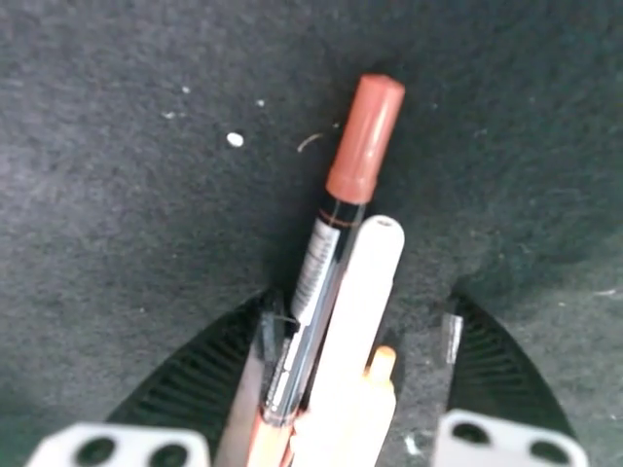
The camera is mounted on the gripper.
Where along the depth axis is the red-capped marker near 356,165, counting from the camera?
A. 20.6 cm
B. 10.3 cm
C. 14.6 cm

B.

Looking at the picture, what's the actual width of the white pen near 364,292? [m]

0.014 m

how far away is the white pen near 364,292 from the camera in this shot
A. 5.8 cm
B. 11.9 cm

B.

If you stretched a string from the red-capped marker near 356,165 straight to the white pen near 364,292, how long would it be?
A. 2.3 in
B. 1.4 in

B.

